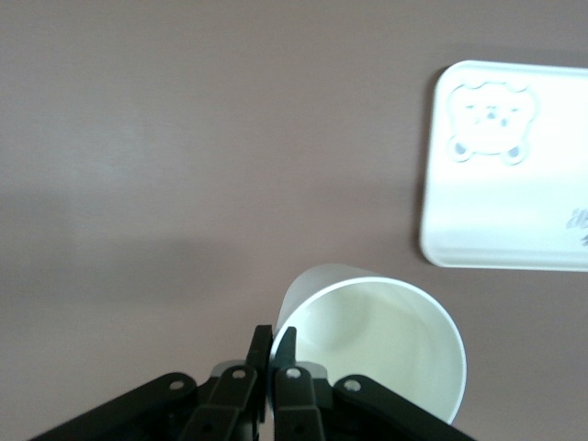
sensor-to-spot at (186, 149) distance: 375 mm.
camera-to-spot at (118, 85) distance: 362 mm.
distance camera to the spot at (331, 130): 382 mm.
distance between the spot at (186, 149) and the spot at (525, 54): 379 mm.
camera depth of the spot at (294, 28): 364 mm.
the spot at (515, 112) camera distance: 388 mm.
